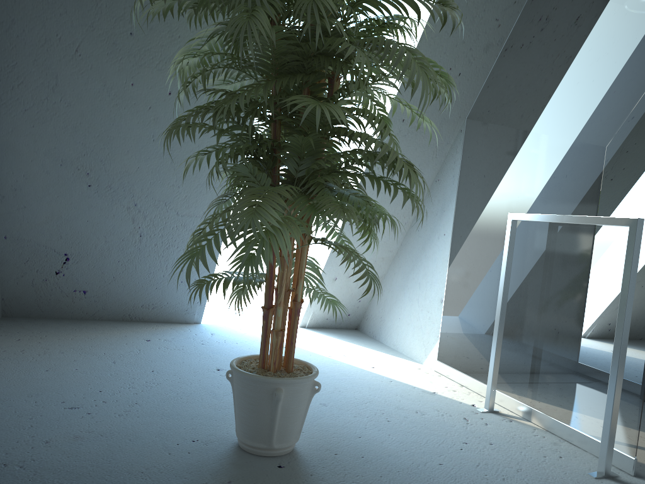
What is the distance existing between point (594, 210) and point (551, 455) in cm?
92

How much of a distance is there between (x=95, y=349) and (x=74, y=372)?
1.29 feet

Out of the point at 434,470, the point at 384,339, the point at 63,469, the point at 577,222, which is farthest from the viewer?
the point at 384,339

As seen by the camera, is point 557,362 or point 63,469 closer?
point 63,469

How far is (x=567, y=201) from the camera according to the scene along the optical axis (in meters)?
2.26

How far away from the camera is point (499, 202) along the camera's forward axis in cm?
265

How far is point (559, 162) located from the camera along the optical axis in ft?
7.61

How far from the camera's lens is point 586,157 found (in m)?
2.19

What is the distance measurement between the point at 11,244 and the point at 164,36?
137 centimetres

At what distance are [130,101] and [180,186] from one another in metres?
0.51

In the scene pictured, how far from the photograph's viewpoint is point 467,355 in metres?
2.78

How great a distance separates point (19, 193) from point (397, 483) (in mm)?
2181

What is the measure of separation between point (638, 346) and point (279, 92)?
4.83 feet

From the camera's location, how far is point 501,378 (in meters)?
2.53

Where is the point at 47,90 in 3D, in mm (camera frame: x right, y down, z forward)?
(-1176, -648, 2389)

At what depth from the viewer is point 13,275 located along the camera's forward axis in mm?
2990

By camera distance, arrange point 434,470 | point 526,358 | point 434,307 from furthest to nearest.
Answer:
point 434,307
point 526,358
point 434,470

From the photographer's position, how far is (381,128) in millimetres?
1577

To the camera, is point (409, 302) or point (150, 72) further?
point (409, 302)

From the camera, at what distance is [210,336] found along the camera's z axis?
128 inches

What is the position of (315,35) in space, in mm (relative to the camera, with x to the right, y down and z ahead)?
(-20, -579, 1567)

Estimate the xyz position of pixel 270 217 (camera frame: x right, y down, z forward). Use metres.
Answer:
(-0.12, -0.06, 1.30)

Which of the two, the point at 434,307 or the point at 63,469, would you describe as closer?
the point at 63,469
